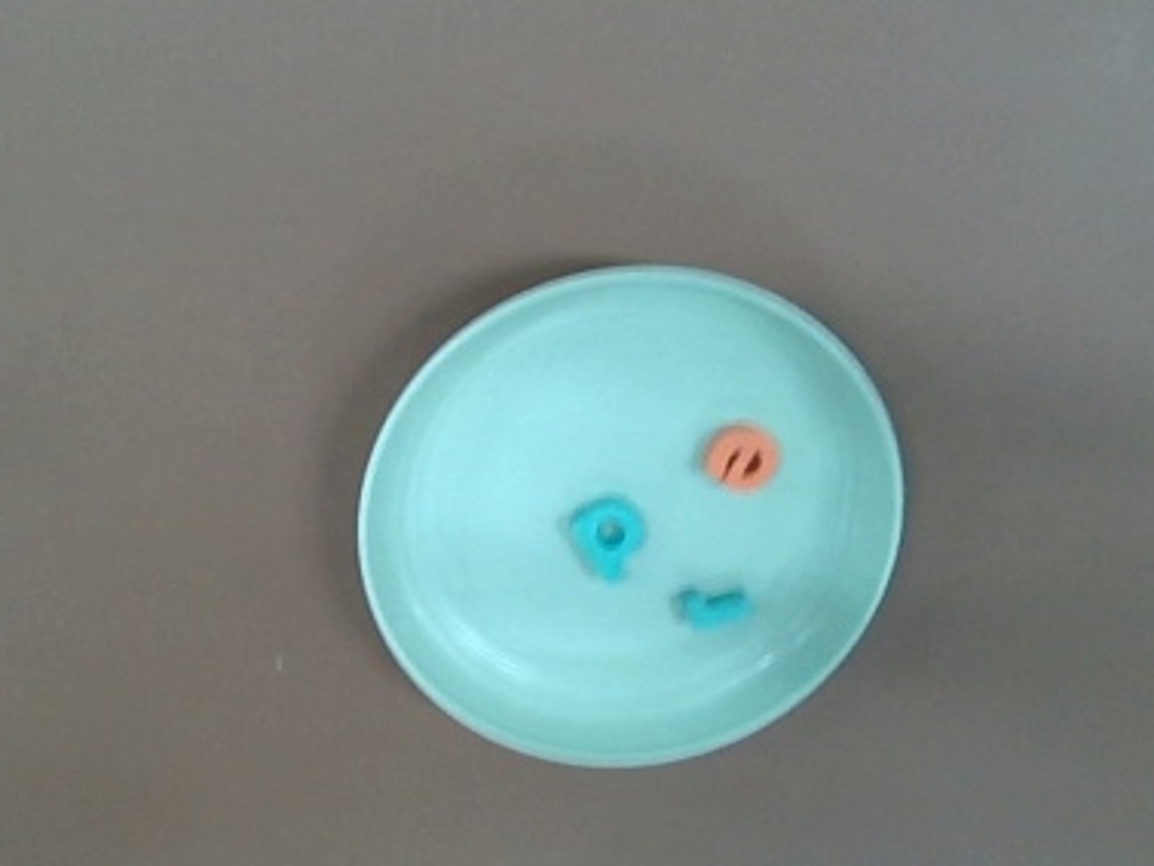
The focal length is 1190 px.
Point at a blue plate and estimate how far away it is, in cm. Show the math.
Position in the image: (589, 393)
Edge pixels: (359, 515), (901, 515)
Span in pixels = 901 - 359 = 542 px
Actual span ≈ 19.7 cm
Distance = focal length * actual span / span in pixels = 1190 * 19.7 / 542 = 43.3 cm
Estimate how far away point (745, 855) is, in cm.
52.1
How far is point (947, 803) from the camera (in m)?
0.512
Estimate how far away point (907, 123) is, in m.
0.400
